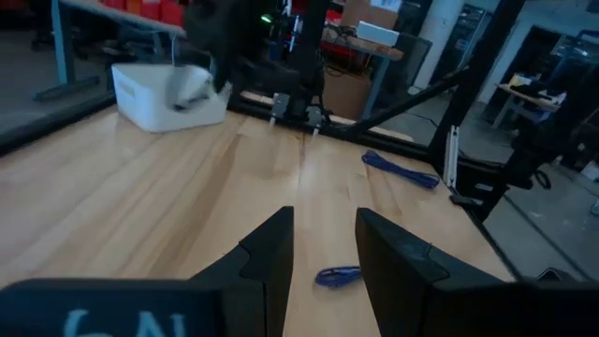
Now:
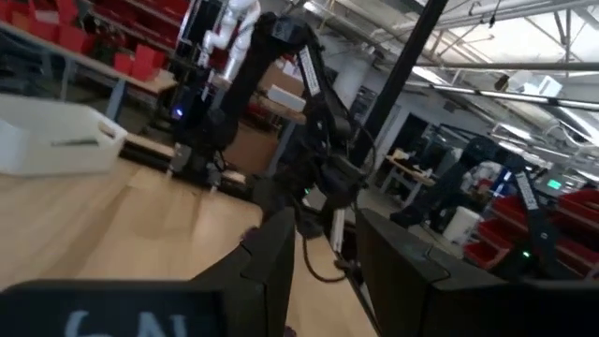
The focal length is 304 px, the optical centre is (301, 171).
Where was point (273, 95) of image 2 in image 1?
[362, 32]
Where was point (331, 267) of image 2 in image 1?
[446, 202]
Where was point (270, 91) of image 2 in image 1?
[359, 28]
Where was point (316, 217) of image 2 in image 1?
[424, 153]
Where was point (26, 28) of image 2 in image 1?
[138, 12]
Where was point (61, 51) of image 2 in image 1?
[165, 28]
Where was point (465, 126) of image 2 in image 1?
out of view
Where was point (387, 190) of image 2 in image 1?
[500, 125]
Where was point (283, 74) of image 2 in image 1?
[370, 7]
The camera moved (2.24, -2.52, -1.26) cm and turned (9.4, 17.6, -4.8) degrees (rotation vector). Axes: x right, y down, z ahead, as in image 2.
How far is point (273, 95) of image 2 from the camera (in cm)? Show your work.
In image 1: (362, 32)
Lens distortion: small
Corrected for the turn = (362, 32) rotated by (-9.4, -17.6, 4.8) degrees = (275, 92)
Disparity in y = 92 − 95 = -3 px, too small to triangulate
Depth ≈ 232.0 cm
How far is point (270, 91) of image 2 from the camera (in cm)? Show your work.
In image 1: (359, 28)
Lens distortion: small
Corrected for the turn = (359, 28) rotated by (-9.4, -17.6, 4.8) degrees = (273, 88)
Disparity in x = 273 − 270 = 3 px, too small to triangulate
Depth ≈ 231.2 cm
